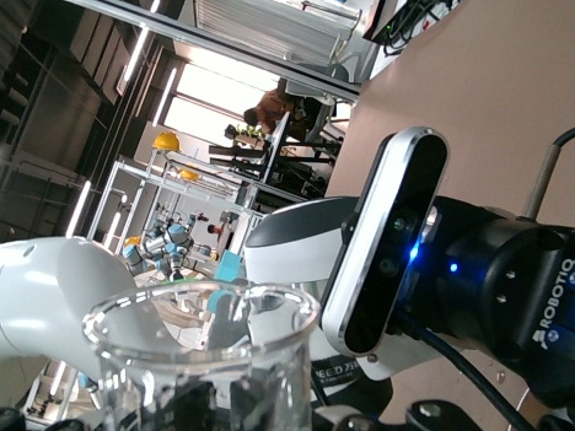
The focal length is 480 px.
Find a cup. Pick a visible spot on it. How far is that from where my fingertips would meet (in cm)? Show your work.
Where the fingertips would meet: at (227, 377), depth: about 16.4 cm
Cup: at (204, 359), depth: about 9.1 cm
Ahead = object depth - fingertip depth = 9.1 - 16.4 = -7.3 cm
Right of the fingertips: about 0.1 cm
Down from the fingertips: about -3.0 cm
Straight-line distance = sqrt(ahead^2 + right^2 + down^2) = sqrt((-7.3)^2 + 0.1^2 + (-3.0)^2) = 7.9 cm
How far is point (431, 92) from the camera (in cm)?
82.0
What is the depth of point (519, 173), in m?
0.492
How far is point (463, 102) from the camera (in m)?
0.680
